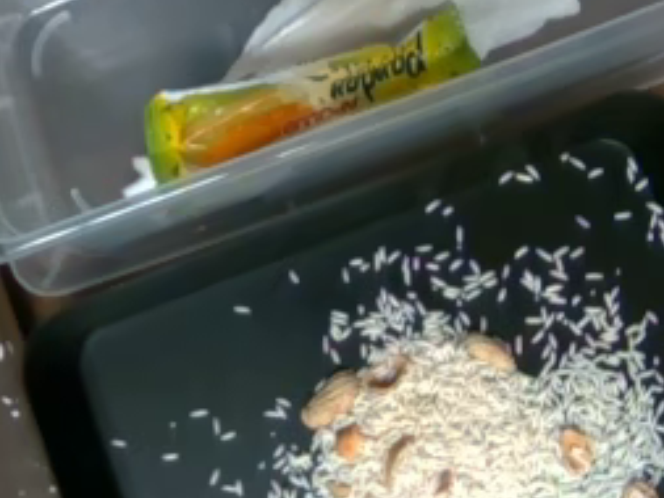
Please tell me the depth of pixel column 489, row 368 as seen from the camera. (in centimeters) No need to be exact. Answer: roughly 35 cm
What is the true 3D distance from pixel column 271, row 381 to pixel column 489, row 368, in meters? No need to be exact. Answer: roughly 0.09 m
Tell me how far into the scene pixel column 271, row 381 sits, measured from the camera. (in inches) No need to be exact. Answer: roughly 14 in
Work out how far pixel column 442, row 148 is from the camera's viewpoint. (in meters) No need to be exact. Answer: roughly 0.36 m
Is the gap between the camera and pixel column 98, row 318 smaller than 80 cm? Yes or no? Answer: yes
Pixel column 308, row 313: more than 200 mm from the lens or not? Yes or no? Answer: yes
